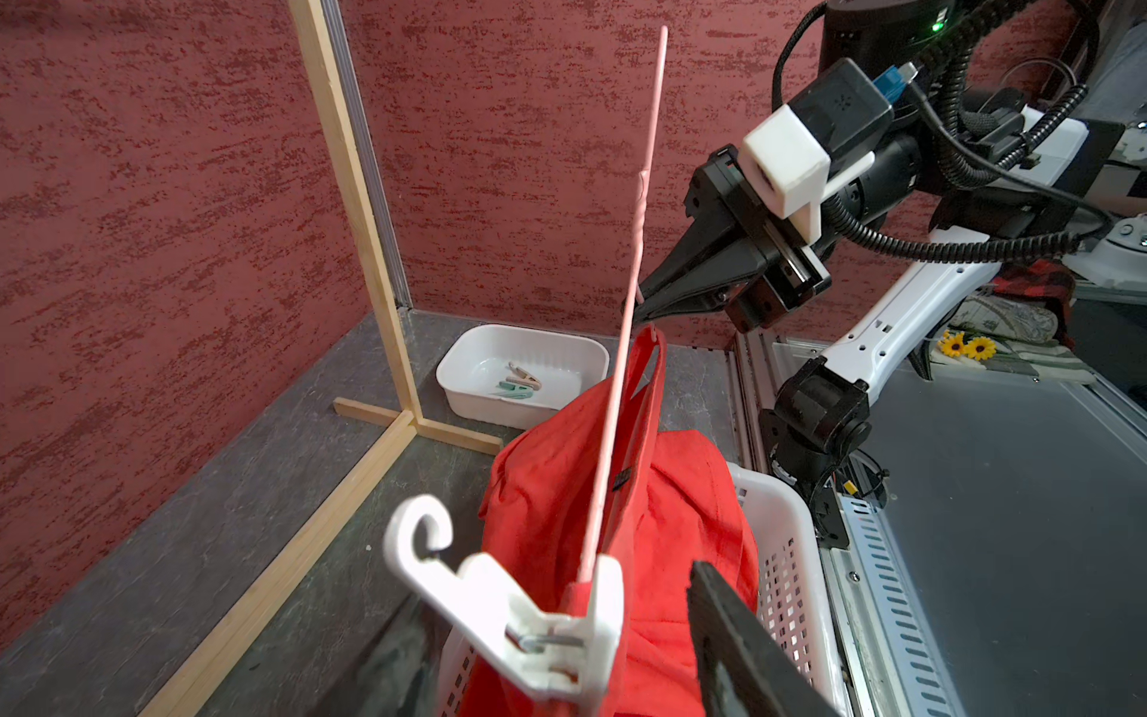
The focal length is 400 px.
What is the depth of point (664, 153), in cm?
65.0
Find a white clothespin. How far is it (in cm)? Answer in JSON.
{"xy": [551, 650], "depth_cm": 8.5}
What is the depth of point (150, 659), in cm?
36.9
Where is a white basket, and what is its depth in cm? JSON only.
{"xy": [794, 613], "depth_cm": 32.6}
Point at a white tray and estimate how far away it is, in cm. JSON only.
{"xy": [567, 362], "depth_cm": 68.1}
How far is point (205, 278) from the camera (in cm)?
51.9
